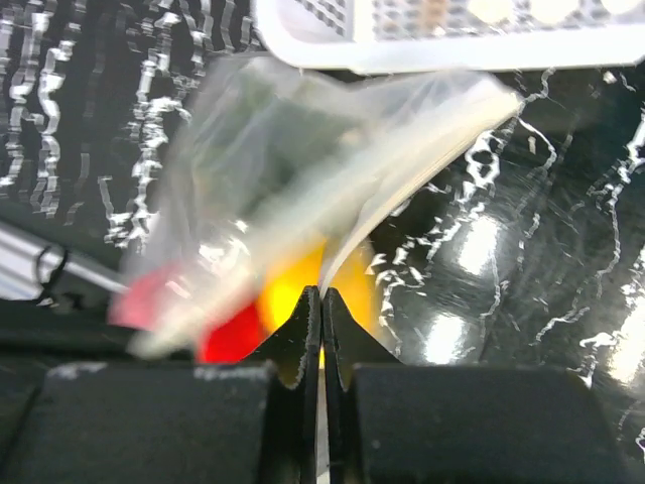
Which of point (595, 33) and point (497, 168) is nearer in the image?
point (595, 33)

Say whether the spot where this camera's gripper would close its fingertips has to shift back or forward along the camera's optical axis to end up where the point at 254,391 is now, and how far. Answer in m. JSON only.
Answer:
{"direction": "back", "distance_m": 0.115}

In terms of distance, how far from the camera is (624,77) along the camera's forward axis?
0.272 m

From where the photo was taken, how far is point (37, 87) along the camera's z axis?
416 mm

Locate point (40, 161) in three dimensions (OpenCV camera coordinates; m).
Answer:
(-0.311, -0.092, 0.425)

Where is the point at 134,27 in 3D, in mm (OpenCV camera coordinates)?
(-185, -211, 377)

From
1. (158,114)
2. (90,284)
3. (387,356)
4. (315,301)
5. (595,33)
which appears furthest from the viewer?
(90,284)

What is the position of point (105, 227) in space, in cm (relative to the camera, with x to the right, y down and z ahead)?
(-23.1, -2.0, 40.9)

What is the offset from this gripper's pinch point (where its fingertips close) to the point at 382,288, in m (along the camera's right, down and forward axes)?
(0.049, 0.017, 0.186)

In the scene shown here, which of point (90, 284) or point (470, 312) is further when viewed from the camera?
point (90, 284)

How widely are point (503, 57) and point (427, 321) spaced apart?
0.203 m

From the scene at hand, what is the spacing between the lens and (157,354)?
0.110 meters

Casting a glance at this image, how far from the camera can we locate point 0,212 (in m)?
0.448

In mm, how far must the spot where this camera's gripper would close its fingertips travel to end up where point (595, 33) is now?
184

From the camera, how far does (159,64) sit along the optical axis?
373 mm

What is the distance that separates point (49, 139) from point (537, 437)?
20.29 inches

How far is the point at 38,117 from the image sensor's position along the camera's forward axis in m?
0.420

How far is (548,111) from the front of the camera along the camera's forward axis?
28.7cm

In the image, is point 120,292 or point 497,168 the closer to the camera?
point 497,168

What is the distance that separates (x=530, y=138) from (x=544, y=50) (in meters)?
0.107

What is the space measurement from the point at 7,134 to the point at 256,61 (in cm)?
30.9

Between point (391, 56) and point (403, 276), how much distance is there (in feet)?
0.570

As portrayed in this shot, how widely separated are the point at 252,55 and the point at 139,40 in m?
0.122

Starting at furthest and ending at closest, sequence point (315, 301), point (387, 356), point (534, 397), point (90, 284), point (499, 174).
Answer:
1. point (90, 284)
2. point (499, 174)
3. point (315, 301)
4. point (387, 356)
5. point (534, 397)

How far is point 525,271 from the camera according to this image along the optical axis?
0.992 feet

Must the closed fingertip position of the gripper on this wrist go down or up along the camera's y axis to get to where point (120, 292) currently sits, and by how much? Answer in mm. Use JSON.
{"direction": "down", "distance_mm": 27}

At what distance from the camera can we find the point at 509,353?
311mm
